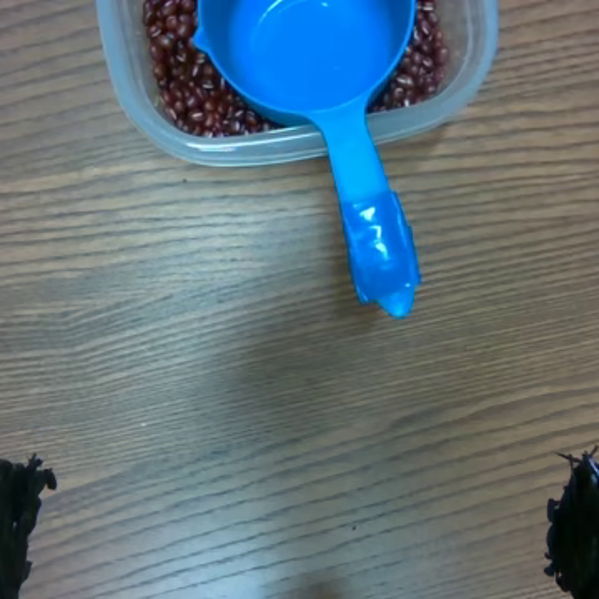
The distance separating the blue scoop at column 305, row 52 from the fingertips is nine inches.
The distance separating the bowl at column 287, row 143 from the fingertips is six inches.
